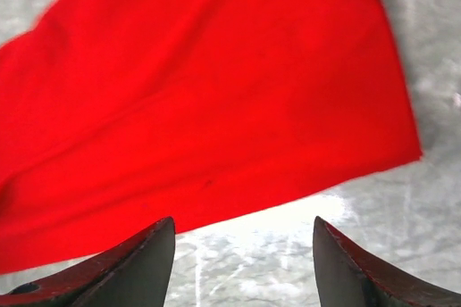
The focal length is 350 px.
1. Measure how far the red cloth near <203, 98> is from the gripper's fingertips. In millimeters, please. Roughly is fine.
~124 mm.
